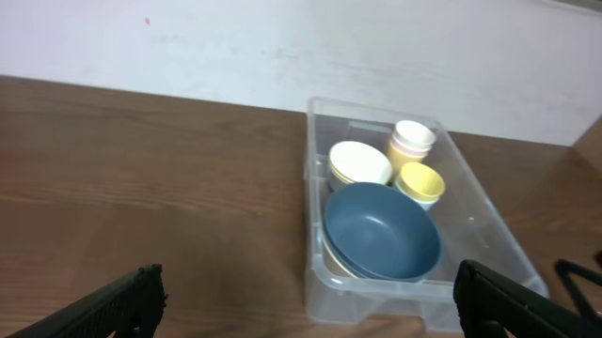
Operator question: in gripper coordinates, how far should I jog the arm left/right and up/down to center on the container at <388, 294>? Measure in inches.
3.4 to the right, then 6.9 down
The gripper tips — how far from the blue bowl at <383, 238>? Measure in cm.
40.8
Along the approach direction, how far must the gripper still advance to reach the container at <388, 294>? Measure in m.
0.149
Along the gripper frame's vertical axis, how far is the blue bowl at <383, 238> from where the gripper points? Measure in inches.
9.2 down
